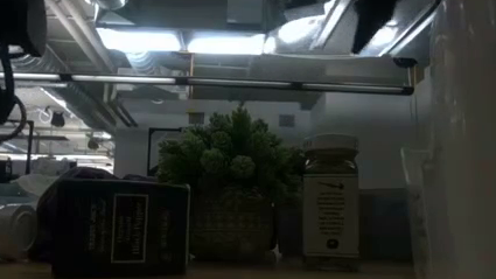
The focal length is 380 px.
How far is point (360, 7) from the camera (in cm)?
53.5
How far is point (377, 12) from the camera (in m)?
0.469
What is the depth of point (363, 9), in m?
0.473
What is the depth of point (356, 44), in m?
0.534
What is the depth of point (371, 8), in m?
0.471
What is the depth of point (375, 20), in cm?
47.3
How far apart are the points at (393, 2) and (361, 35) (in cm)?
4.9
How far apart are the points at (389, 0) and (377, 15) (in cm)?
2.0
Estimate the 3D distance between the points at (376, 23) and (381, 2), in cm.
2.4
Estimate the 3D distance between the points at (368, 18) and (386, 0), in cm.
2.7
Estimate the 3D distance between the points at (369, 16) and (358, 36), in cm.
2.5
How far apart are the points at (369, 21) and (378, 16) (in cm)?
1.1
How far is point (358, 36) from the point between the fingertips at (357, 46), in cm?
2.9
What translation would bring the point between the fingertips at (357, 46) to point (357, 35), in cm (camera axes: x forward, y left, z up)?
-2.7, 1.0, 0.3
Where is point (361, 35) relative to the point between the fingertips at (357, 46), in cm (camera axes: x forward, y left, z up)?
-2.9, 0.6, 0.3
